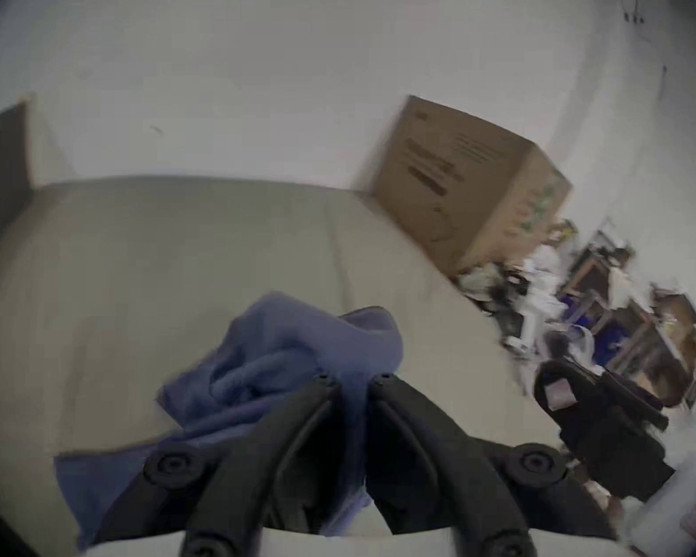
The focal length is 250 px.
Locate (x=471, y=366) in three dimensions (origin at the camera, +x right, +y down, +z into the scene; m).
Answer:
(0.276, 0.204, 0.506)

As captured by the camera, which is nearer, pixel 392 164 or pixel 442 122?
pixel 442 122

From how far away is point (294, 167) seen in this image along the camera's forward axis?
0.900 metres

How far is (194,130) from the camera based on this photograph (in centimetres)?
63.9

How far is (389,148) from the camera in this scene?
990mm

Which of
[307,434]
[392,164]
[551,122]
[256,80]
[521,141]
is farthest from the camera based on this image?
[551,122]

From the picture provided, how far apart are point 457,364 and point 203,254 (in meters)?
0.615

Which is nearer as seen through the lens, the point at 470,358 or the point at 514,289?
the point at 470,358

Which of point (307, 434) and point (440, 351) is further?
point (440, 351)

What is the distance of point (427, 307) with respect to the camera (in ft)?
2.021

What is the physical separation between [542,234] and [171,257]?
128.1 cm

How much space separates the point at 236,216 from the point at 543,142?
207.5 centimetres

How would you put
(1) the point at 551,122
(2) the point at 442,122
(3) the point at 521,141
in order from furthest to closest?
(1) the point at 551,122
(2) the point at 442,122
(3) the point at 521,141

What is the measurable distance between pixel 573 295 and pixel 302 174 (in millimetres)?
2405

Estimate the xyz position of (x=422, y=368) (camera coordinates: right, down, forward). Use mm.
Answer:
(146, 180, 467)

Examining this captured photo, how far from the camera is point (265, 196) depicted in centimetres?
80.8

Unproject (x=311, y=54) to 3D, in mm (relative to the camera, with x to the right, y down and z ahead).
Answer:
(-128, -739, 605)

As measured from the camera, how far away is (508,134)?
53.0 cm

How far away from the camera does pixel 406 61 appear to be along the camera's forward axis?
713mm

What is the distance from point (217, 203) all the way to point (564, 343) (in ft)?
3.766

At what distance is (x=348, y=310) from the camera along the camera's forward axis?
52.5 centimetres

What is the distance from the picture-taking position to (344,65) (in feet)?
2.195

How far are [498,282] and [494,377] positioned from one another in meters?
0.353
